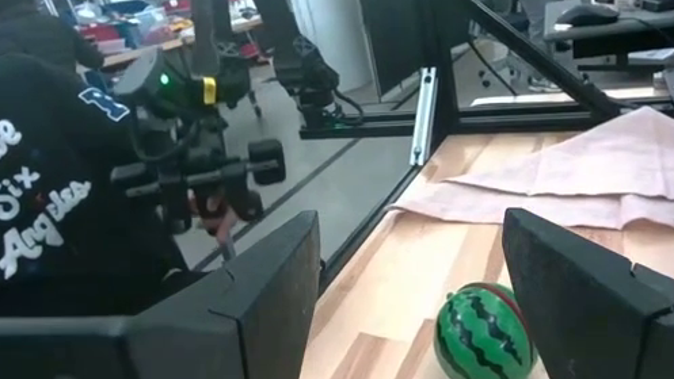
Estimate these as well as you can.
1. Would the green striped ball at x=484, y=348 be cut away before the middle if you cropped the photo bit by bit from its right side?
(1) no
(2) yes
2
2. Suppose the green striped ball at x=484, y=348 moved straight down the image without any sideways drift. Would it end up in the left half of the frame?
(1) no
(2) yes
1
